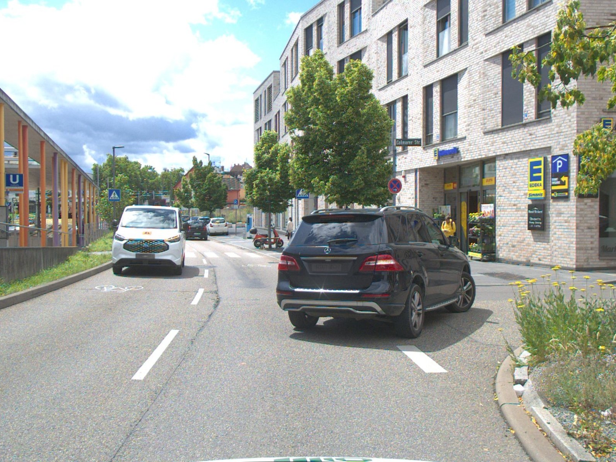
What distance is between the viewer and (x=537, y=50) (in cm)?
410

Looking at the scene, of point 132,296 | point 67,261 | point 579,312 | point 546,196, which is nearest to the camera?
point 579,312

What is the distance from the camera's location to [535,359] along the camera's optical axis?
260 inches

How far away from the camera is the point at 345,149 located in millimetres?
18501

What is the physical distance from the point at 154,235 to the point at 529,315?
1273cm

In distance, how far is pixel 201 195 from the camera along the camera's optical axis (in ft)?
193

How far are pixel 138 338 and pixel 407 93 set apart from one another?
924 inches

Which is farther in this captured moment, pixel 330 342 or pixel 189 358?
pixel 330 342

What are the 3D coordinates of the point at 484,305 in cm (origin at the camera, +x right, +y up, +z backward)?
(338, -137, -1202)

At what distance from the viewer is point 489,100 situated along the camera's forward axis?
22.7 meters

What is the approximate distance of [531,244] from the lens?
20.5m

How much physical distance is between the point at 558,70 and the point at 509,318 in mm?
6990

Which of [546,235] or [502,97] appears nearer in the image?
[546,235]

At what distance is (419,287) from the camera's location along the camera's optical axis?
8753mm

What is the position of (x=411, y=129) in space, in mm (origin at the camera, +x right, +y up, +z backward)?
(4800, 4508, -28950)

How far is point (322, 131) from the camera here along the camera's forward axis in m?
18.5

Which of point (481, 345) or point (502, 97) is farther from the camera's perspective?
point (502, 97)

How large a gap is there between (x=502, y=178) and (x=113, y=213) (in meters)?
27.1

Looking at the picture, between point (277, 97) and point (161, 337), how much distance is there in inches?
1956

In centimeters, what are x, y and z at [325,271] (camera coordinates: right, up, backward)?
(23, -51, -823)

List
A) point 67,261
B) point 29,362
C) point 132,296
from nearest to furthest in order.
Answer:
1. point 29,362
2. point 132,296
3. point 67,261

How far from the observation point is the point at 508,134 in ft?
70.6

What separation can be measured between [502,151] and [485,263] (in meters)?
3.77
